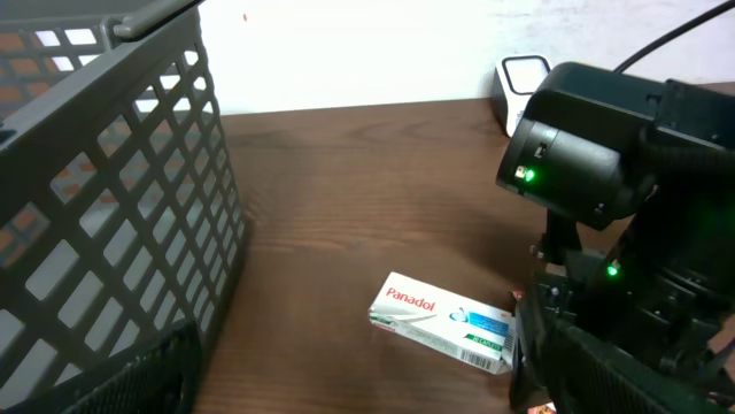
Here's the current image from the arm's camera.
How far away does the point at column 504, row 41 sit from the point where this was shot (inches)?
24 inches or so.
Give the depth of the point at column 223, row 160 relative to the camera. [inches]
Somewhere near 13 inches.
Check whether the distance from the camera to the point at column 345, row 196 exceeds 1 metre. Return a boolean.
false
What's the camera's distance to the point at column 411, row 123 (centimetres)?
Roughly 63 centimetres from the viewpoint.
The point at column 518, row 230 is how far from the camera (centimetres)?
It's 44 centimetres away.
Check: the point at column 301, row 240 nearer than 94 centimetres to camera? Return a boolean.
true
